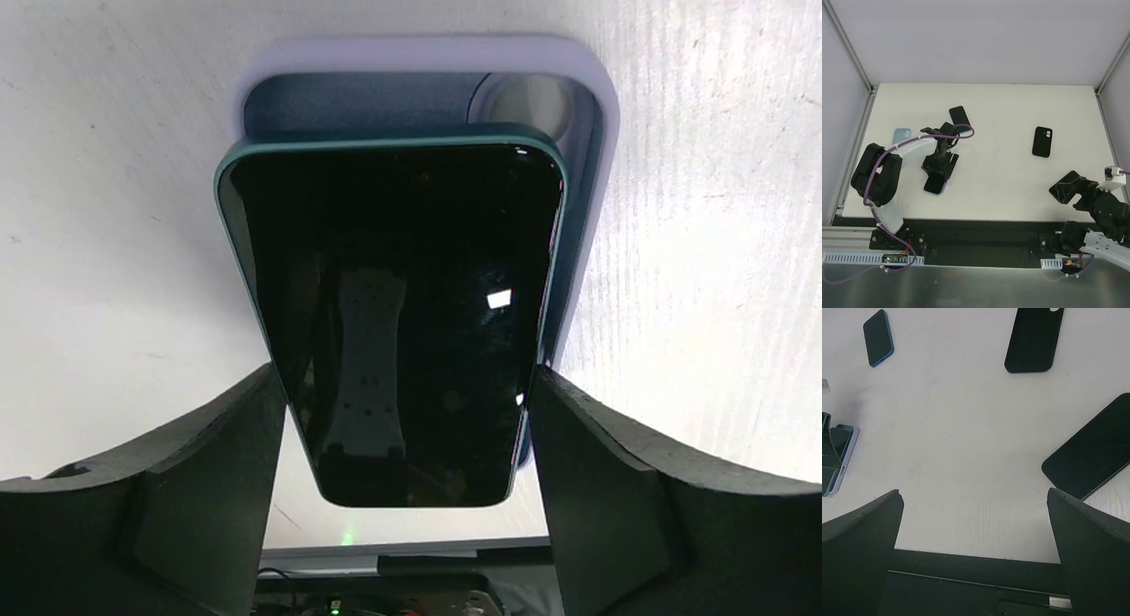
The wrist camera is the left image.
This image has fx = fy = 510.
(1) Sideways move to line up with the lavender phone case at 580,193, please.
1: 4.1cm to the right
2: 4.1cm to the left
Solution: 1
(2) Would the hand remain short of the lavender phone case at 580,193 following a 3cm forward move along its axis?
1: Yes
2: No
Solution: 2
